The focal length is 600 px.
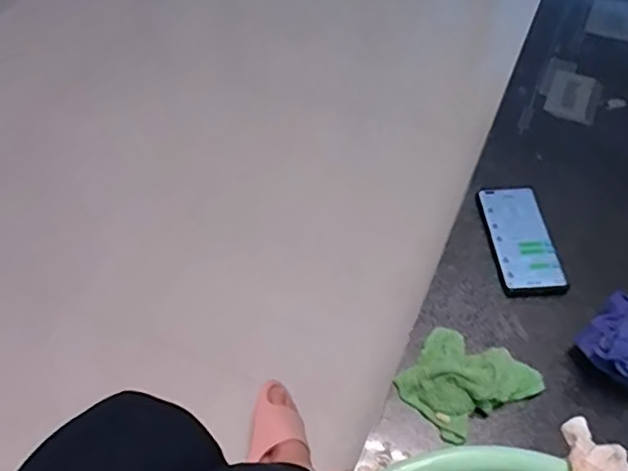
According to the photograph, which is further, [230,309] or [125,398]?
[230,309]

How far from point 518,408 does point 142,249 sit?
1518mm

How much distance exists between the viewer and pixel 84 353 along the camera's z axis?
1.866 meters

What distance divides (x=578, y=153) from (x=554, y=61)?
20.3 centimetres

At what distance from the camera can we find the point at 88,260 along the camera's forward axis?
6.211 feet

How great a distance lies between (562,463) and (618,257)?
1.169 feet

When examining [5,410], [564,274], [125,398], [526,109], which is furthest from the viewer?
[5,410]

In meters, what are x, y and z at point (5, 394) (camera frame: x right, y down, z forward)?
(-0.920, 0.474, 1.745)

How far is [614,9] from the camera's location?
111.8 centimetres

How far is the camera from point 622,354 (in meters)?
0.610

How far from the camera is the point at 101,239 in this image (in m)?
1.927

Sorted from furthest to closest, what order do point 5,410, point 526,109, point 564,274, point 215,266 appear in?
1. point 215,266
2. point 5,410
3. point 526,109
4. point 564,274

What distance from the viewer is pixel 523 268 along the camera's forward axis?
748 mm

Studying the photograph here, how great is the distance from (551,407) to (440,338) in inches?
5.31

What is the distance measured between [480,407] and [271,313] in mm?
1580

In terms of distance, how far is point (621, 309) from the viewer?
0.659m

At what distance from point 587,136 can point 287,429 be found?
662mm

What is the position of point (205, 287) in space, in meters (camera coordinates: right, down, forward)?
(-0.360, 0.172, 1.970)

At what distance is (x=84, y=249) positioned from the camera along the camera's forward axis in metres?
1.924

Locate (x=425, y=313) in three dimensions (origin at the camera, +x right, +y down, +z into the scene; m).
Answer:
(0.130, 0.091, 0.707)

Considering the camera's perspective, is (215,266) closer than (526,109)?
No

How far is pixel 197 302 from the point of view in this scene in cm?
199.1
